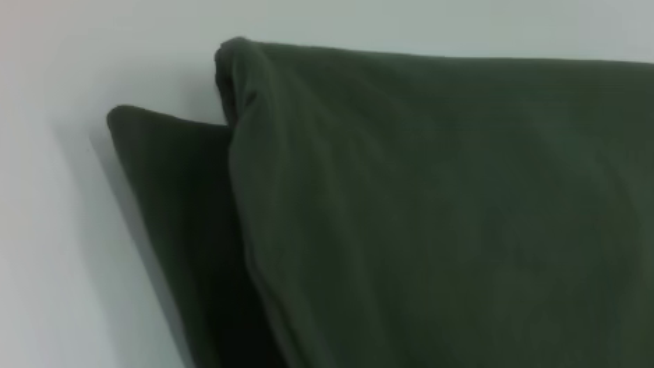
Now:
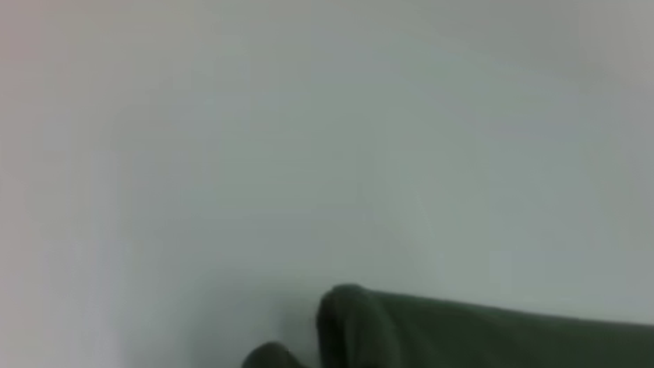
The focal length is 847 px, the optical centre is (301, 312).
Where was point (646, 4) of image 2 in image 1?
out of view
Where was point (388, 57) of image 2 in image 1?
out of view
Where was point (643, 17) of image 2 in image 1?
out of view
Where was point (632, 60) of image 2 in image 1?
out of view
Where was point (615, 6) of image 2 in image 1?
out of view
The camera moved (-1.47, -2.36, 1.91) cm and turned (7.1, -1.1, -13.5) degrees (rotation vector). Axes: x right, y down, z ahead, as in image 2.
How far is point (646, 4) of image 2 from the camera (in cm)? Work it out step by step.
In image 1: out of view, so can't triangulate
Depth: about 54.2 cm
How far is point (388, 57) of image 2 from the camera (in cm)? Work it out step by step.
In image 1: out of view, so can't triangulate
Depth: about 35.9 cm
